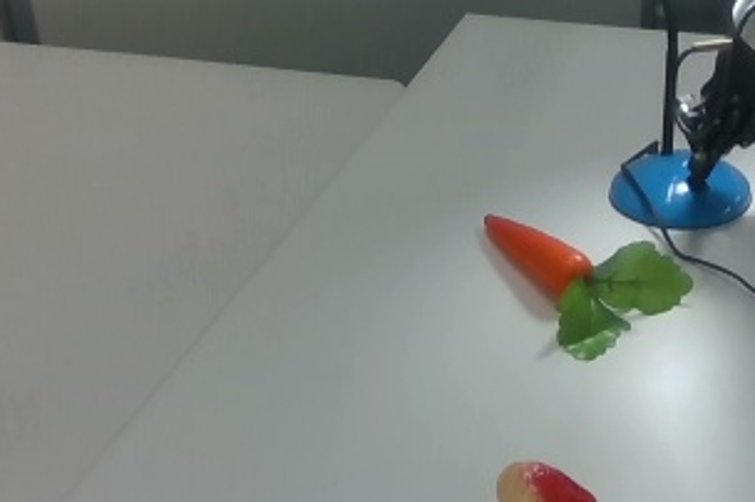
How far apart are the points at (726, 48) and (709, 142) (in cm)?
10.8
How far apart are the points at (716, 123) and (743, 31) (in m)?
0.113
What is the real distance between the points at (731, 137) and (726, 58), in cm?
10.0
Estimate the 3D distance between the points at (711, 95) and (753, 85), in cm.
4.5
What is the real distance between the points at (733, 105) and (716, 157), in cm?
7.5
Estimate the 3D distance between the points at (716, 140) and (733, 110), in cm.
4.0
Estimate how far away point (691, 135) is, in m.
1.373
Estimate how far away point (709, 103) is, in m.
1.345
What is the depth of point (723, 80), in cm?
132.6
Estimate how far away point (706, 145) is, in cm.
140.6
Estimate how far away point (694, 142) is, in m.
1.385
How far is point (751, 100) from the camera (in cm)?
132.3
